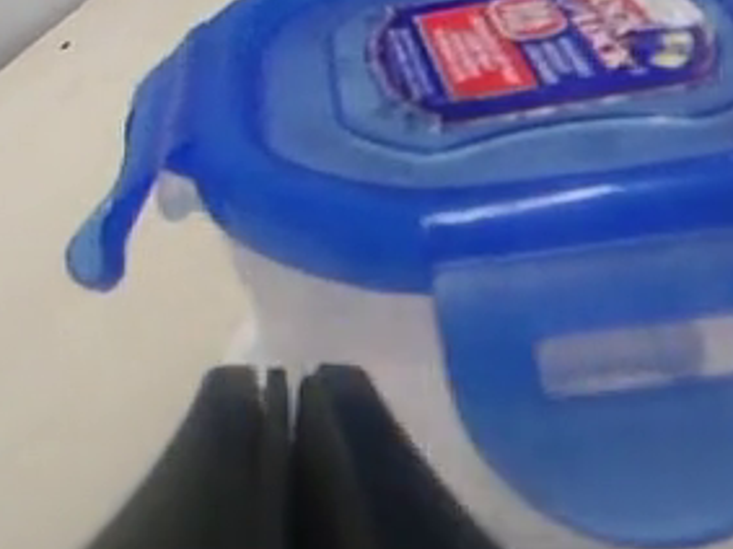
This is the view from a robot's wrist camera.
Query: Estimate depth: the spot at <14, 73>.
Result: 60.3 cm
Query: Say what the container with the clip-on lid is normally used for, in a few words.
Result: Storing food
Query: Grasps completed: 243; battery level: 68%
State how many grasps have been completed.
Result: 243 grasps have been completed.
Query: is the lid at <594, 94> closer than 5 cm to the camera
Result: nope
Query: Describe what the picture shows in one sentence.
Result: A dark gripper is positioned in front of a translucent plastic container with a blue clip-on lid and a colourful label, resting on a pale surface.
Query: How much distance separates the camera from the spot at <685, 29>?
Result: 14.1 cm
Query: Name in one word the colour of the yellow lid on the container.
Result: Blue
